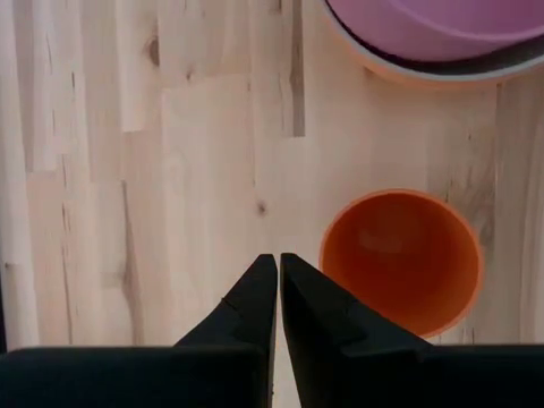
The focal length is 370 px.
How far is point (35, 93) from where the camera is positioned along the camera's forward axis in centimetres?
36.9

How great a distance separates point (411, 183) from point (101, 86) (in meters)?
0.30

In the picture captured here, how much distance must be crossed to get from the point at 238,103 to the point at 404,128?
13.4 centimetres

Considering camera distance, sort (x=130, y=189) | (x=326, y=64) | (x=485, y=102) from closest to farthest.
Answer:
1. (x=485, y=102)
2. (x=326, y=64)
3. (x=130, y=189)

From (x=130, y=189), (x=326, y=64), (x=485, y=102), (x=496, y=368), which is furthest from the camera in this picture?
(x=130, y=189)

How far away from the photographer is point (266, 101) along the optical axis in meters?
0.31

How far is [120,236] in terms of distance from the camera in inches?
13.94

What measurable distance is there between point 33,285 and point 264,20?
1.202ft

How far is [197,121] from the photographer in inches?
12.78

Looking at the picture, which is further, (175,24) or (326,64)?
(175,24)

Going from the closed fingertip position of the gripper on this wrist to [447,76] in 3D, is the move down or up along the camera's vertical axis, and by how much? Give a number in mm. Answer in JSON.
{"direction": "up", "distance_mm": 88}

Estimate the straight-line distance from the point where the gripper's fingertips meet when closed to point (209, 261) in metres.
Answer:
0.23

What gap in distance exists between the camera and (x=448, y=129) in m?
0.28

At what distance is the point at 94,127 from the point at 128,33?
96 millimetres

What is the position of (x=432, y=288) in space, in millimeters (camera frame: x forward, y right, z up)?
(236, 100, -53)

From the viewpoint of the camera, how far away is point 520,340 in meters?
0.27

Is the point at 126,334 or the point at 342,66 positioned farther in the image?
the point at 126,334

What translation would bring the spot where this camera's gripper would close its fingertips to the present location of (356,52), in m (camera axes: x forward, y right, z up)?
(0.108, 0.047, 0.108)

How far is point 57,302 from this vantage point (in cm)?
38.2

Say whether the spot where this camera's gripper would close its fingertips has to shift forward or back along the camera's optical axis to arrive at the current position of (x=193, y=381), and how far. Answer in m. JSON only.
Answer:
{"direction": "back", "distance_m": 0.076}

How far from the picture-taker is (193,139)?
327 millimetres

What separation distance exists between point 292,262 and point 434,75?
0.522 feet

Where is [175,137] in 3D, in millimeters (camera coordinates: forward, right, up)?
(331, -89, 61)

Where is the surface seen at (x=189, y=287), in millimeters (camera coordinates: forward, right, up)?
(339, -78, -78)

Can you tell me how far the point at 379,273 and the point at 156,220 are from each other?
7.98 inches

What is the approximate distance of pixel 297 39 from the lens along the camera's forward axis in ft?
0.98
